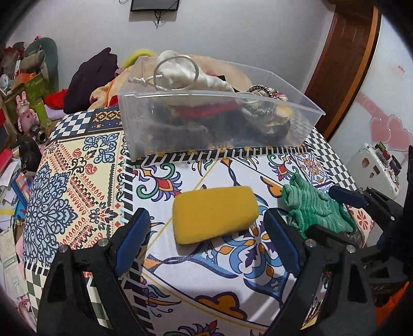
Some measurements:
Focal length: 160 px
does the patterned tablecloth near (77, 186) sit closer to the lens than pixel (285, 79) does Yes
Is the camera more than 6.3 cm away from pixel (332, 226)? Yes
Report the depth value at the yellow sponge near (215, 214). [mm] About 103 mm
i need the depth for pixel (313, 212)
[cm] About 12.4 cm
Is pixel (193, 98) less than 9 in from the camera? Yes
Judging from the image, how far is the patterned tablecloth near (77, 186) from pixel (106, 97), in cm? About 49.8 cm
